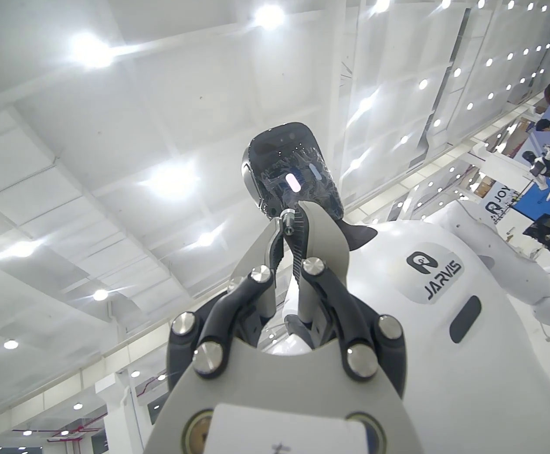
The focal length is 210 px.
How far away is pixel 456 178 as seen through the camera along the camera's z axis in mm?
5590

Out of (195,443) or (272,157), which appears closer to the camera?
(195,443)

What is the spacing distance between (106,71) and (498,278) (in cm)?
345.5

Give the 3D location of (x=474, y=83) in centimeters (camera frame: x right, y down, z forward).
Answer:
(457.9, -327.2, 417.2)

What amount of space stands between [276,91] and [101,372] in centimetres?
565.4

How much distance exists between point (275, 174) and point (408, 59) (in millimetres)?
4819

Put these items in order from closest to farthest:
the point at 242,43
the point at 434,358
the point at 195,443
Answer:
the point at 195,443
the point at 434,358
the point at 242,43

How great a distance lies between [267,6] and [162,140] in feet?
6.994

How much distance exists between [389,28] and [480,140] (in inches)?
158.19

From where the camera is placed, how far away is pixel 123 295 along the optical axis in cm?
386.5

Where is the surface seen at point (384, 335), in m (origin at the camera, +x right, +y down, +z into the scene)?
(0.036, 0.035, 0.066)

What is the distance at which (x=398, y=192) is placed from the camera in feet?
16.978

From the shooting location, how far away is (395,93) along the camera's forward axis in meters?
3.730

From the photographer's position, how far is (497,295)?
0.815ft

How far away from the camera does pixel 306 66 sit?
9.447 ft

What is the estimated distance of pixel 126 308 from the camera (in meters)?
4.014

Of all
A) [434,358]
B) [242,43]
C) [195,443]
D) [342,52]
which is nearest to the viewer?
[195,443]

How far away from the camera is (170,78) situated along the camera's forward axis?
2381 millimetres

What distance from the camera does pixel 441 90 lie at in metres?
4.179

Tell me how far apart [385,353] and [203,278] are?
4788 millimetres

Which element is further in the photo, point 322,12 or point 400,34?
point 400,34

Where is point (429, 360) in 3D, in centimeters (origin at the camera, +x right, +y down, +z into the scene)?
(16.4, 14.2, 21.1)
